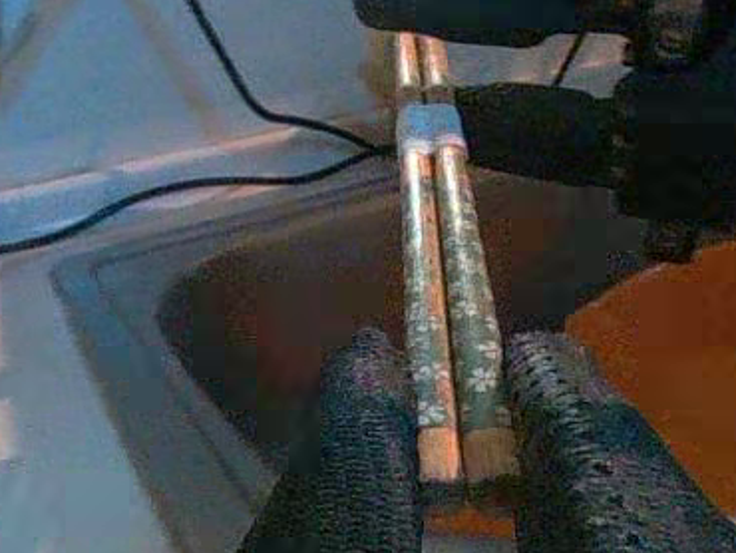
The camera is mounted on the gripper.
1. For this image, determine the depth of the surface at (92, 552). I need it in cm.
22.3 cm
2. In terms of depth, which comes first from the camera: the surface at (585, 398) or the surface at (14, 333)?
the surface at (585, 398)
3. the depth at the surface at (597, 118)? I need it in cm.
19.3 cm
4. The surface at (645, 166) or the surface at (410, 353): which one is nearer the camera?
the surface at (410, 353)
